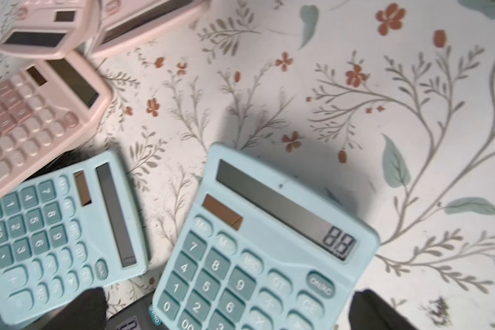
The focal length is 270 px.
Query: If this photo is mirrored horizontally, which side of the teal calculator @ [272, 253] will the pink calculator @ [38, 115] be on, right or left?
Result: right
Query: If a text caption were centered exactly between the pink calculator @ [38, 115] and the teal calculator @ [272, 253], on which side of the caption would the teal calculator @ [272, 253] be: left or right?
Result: right
